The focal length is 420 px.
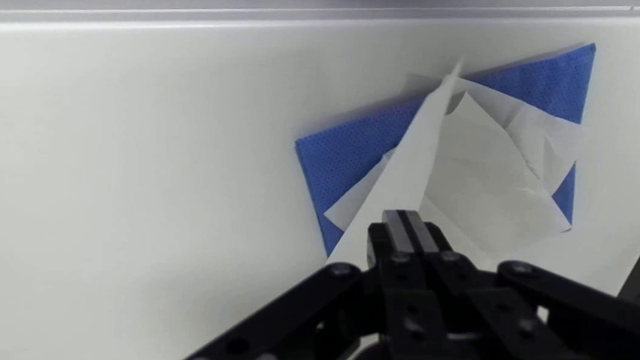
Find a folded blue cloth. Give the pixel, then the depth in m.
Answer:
(350, 152), 0.326 m

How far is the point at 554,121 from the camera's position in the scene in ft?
1.147

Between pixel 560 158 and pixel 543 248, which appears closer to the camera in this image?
pixel 560 158

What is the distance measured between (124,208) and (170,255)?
0.059 meters

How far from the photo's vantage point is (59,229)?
0.312m

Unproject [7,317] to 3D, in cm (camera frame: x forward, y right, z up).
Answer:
(34.6, -26.2, -11.6)

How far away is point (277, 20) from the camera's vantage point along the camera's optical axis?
0.273 metres

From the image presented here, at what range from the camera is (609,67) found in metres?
0.345

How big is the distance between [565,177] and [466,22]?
0.189 m

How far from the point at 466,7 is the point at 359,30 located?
9.9cm

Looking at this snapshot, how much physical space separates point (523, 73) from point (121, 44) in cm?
28.7

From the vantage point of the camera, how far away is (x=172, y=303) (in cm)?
37.8

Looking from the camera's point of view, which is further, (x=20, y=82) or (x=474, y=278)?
(x=20, y=82)

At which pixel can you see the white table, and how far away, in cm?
[119, 170], 29.8 cm

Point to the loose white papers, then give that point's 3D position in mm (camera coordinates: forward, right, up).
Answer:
(493, 182), at (371, 154, -2)

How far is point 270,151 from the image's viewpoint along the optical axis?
1.042ft

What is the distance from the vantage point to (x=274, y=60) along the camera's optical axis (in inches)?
11.10

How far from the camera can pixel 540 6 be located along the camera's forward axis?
33.4 centimetres

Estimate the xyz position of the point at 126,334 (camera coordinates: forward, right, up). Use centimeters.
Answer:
(38.7, -18.1, -14.5)

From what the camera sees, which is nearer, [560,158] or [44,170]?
[44,170]
